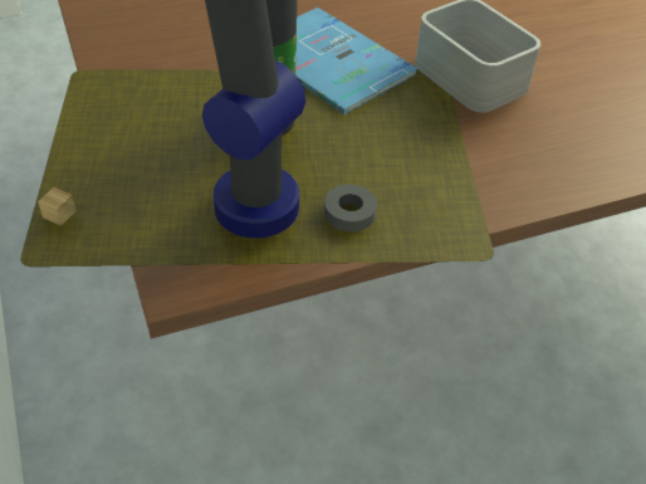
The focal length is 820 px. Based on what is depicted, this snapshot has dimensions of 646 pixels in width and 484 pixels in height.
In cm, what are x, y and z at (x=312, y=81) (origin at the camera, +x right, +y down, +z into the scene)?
(-1.6, -24.5, 123.1)

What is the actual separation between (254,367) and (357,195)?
0.91 metres

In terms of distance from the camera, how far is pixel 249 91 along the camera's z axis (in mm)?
882

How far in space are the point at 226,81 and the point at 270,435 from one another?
3.466 feet

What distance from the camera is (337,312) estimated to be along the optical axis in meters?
1.99

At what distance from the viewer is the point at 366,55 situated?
1282 millimetres

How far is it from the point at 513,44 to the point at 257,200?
51.0 centimetres

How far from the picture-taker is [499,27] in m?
1.25

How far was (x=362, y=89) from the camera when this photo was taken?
1221mm

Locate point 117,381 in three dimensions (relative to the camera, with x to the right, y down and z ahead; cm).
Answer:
(-46.0, 31.2, 183.2)

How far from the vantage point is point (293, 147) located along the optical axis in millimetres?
1141

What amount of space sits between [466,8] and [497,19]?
57mm

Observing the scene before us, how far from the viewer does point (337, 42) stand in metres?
1.30

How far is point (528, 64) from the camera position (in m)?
1.20

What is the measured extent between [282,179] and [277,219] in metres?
0.07

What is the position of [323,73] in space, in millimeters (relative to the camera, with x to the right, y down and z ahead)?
(1, -259, 1246)

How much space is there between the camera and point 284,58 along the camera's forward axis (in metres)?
1.06
